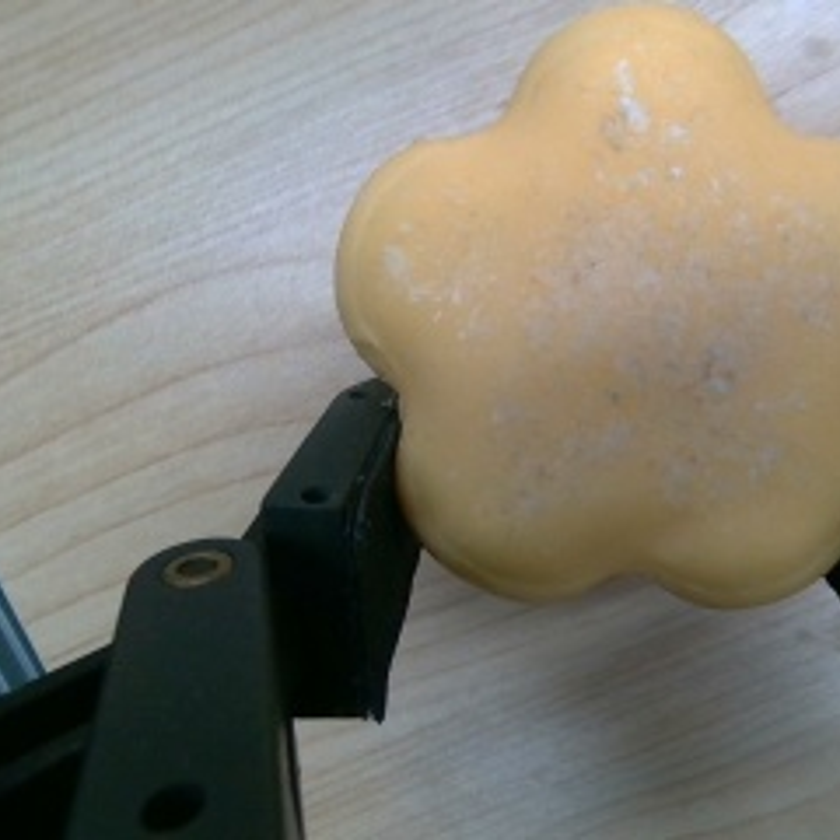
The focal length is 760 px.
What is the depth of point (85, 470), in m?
0.13
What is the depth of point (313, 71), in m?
0.12
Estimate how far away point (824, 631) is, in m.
0.13
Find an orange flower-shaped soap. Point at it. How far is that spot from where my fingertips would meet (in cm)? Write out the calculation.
Where the fingertips would meet: at (607, 434), depth ≈ 11.2 cm
Orange flower-shaped soap: at (645, 271), depth ≈ 7.2 cm
Ahead = object depth − fingertip depth = 7.2 − 11.2 = -4.0 cm
Right of the fingertips ≈ 0.0 cm
Down from the fingertips ≈ -1.6 cm
Total distance = √(ahead² + right² + down²) = √((-4.0)² + 0.0² + (-1.6)²) = 4.3 cm
